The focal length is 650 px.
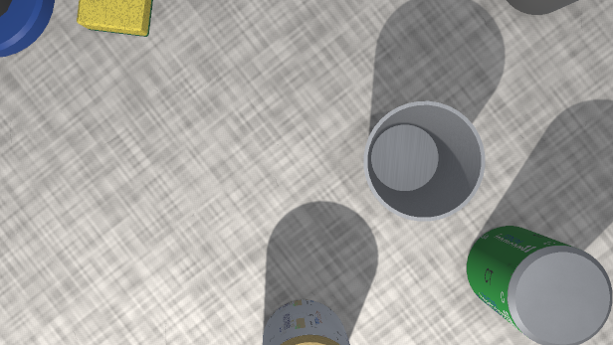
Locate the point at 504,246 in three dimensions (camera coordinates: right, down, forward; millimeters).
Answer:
(154, 58, 532)

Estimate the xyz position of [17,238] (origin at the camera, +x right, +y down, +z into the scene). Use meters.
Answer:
(-0.260, 0.059, 0.572)

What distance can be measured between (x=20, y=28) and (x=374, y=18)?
0.994 ft

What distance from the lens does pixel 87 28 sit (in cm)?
55.5

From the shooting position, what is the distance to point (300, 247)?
0.584m

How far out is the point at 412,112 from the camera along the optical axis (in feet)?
1.739

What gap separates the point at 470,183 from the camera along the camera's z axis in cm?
51.8

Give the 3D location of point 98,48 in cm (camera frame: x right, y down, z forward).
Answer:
(-18.5, -11.1, 56.6)

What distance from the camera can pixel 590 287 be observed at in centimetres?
48.5

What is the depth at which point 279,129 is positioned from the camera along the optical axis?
578mm

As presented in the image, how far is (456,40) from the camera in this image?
0.580 meters

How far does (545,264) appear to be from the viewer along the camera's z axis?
48.2cm

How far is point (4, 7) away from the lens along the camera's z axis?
20.43 inches
